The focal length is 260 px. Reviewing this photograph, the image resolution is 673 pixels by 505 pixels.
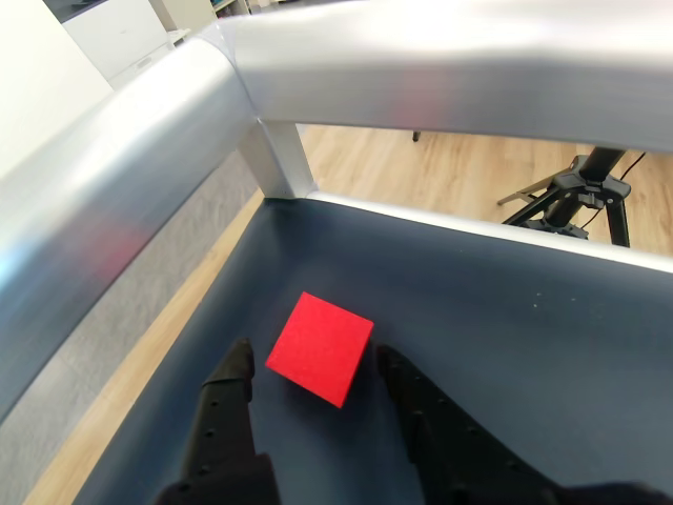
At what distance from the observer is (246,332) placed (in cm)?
15.4

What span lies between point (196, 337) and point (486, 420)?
159mm

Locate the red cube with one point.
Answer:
(321, 347)

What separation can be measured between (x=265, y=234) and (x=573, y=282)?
7.34 inches

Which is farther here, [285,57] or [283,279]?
[283,279]

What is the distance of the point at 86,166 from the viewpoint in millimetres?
92

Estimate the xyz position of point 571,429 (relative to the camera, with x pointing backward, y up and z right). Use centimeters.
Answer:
(-10.7, -7.5, 10.2)

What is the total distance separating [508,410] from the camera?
0.114 metres

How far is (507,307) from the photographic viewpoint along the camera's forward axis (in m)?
0.136

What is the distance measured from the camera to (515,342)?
5.00 inches

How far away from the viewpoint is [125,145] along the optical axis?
98 millimetres

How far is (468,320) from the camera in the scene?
13.6 centimetres

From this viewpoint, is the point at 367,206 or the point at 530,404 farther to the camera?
the point at 367,206

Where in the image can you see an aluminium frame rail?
(421,63)

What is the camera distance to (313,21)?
0.109 metres

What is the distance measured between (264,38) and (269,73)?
0.014 meters

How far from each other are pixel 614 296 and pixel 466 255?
0.071 meters

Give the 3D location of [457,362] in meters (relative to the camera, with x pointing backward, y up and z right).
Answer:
(-0.127, -0.054, 0.063)

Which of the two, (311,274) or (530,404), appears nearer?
(530,404)
